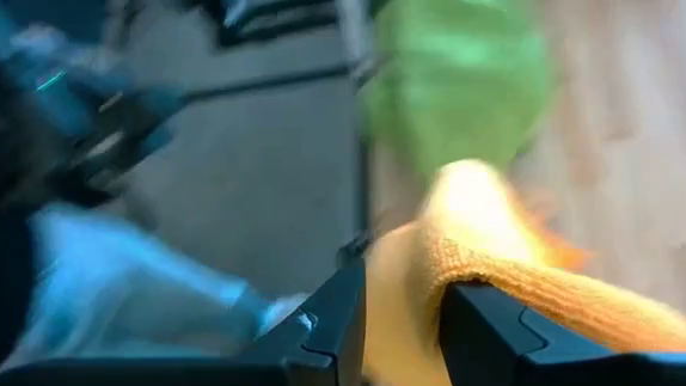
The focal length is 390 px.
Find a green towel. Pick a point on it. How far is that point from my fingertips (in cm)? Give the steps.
Where the fingertips would meet: at (408, 279), depth: about 10.9 cm
Green towel: at (457, 95), depth: about 39.0 cm
Forward = object depth - fingertip depth = 39.0 - 10.9 = 28.1 cm
Right of the fingertips: about 7.6 cm
Down from the fingertips: about -13.7 cm
Total distance = sqrt(forward^2 + right^2 + down^2) = sqrt(28.1^2 + 7.6^2 + (-13.7)^2) = 32.2 cm
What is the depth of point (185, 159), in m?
1.896
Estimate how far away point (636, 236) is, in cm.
41.3
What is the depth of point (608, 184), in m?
0.439
